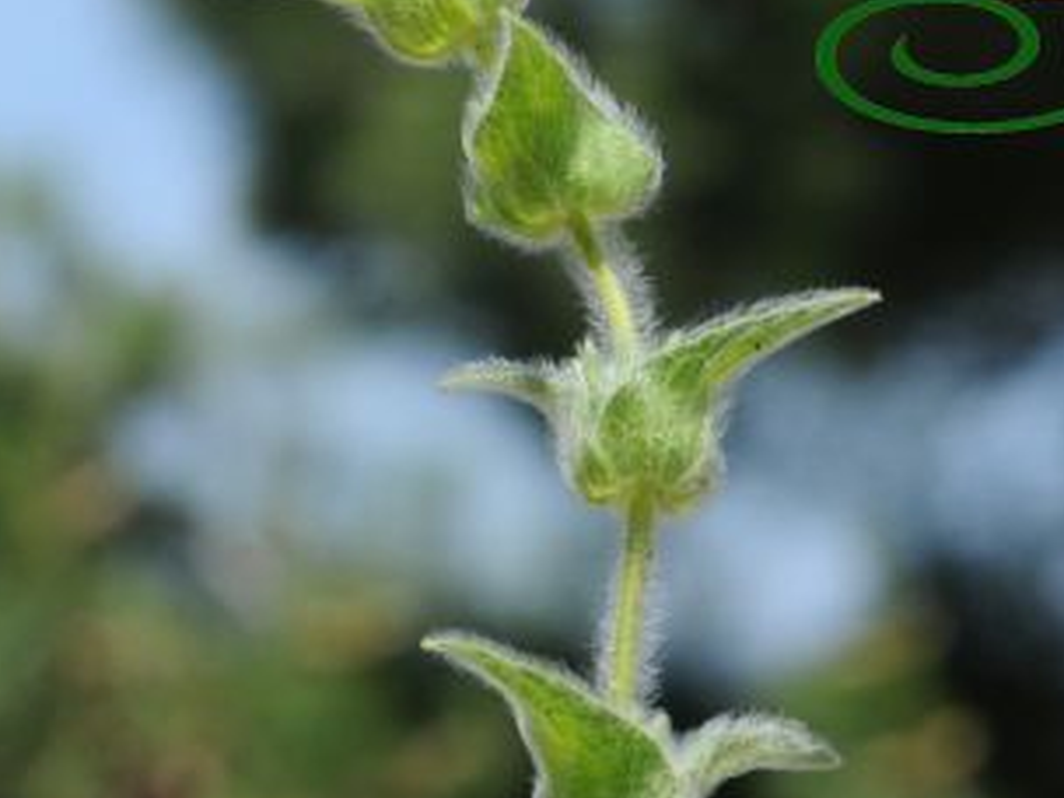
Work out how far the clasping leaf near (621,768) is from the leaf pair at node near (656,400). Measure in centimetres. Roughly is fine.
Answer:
Approx. 2 cm.
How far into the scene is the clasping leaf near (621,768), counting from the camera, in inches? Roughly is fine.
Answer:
Approx. 12 in.
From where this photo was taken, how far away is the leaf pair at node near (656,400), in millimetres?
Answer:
Approx. 300 mm.
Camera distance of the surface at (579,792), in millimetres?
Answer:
Approx. 300 mm.
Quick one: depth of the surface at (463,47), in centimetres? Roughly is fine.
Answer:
Approx. 32 cm.
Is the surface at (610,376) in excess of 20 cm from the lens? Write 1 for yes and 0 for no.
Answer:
1
